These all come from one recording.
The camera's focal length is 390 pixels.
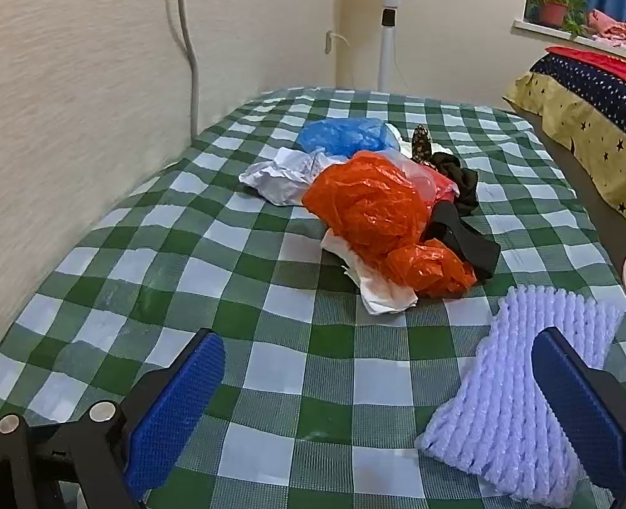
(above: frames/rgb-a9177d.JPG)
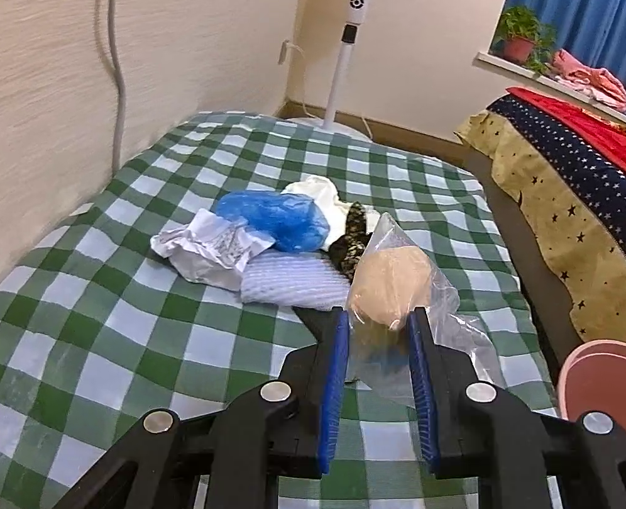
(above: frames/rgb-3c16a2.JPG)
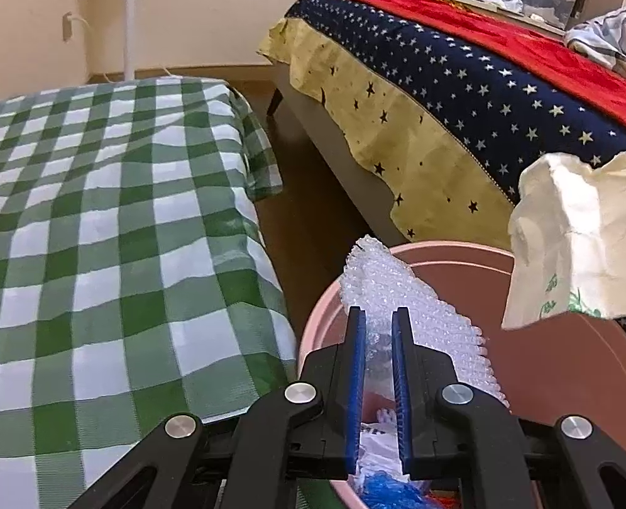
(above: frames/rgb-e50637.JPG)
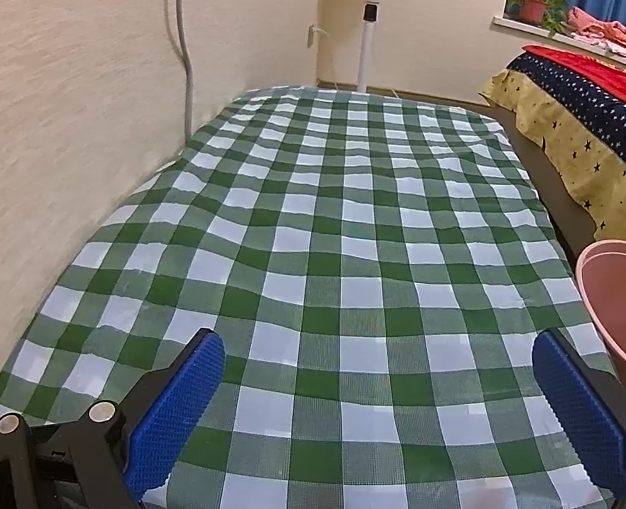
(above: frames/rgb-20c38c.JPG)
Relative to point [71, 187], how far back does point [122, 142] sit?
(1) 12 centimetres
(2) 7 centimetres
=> 2
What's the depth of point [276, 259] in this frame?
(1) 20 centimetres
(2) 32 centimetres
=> 2
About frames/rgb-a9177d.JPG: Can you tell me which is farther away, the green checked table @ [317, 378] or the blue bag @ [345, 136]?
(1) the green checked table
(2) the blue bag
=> 2
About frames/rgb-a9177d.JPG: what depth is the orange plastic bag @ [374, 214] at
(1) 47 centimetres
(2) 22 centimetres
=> 2
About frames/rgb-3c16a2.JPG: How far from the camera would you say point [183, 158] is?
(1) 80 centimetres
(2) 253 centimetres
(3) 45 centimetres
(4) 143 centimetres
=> 3
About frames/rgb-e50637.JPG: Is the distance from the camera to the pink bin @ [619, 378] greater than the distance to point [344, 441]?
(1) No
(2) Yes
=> 2
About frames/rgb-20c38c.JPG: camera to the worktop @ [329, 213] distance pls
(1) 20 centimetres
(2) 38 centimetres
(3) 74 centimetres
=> 2
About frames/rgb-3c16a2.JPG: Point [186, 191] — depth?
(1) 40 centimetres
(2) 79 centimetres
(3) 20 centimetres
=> 1
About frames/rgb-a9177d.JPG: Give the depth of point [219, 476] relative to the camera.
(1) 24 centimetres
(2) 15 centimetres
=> 2
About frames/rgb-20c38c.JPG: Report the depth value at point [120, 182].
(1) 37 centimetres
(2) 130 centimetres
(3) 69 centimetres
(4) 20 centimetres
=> 1
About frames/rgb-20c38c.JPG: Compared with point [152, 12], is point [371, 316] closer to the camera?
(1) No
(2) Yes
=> 2
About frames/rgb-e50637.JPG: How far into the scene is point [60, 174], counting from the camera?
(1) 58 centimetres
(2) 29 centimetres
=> 2
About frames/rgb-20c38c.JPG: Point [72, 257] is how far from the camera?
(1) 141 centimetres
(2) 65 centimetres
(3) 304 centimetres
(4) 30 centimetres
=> 4
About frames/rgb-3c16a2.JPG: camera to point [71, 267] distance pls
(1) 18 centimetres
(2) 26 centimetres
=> 2
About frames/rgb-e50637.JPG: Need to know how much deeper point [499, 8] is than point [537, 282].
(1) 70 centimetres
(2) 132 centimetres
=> 2
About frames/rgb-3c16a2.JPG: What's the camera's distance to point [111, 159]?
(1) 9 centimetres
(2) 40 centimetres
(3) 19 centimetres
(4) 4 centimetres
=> 2
